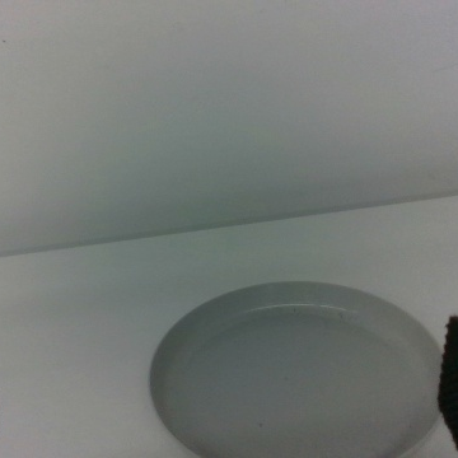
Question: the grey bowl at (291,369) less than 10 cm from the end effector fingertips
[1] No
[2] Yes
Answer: 1

